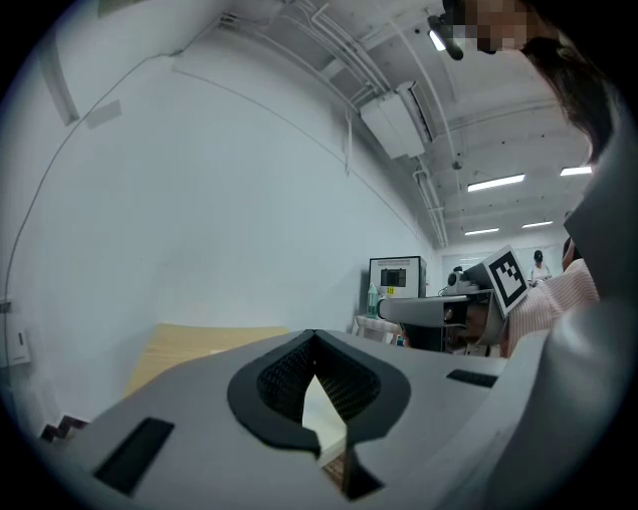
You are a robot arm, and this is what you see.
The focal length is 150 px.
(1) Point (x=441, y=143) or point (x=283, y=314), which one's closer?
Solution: point (x=283, y=314)
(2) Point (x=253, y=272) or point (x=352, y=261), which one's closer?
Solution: point (x=253, y=272)
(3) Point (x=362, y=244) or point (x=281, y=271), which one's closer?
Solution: point (x=281, y=271)
